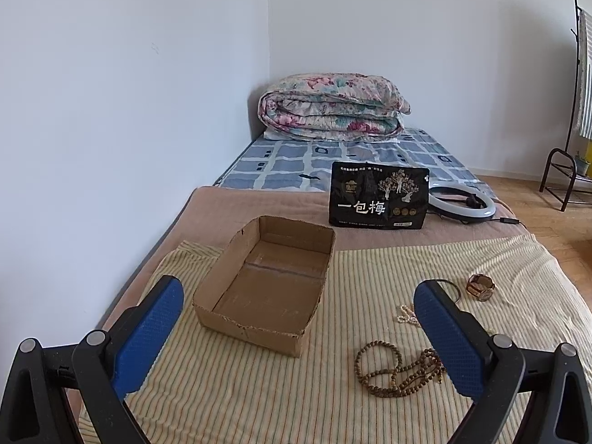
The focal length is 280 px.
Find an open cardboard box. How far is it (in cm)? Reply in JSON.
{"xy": [267, 286], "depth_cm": 46.9}
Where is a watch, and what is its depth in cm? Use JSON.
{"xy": [481, 287], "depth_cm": 43.6}
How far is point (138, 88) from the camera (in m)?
0.47
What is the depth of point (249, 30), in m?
1.15
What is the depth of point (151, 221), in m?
0.57
